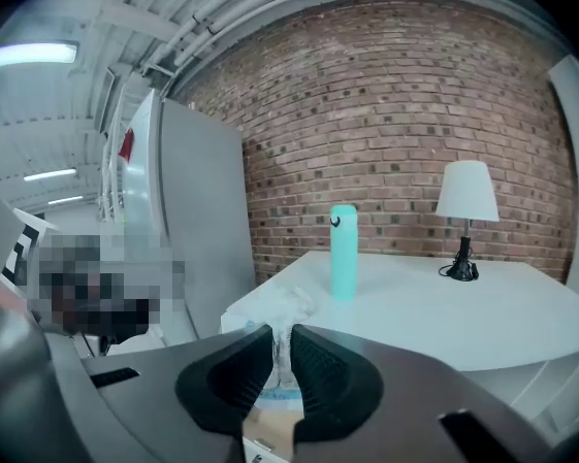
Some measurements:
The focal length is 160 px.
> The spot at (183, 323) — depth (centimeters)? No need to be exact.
Looks like 49 centimeters.
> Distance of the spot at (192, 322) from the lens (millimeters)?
Around 525 millimeters.
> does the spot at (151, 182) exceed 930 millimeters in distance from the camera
No.
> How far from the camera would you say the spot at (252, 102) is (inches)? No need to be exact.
About 34 inches.
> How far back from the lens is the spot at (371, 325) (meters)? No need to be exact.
Depth: 0.25 meters.
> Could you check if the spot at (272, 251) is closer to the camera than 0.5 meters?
No.
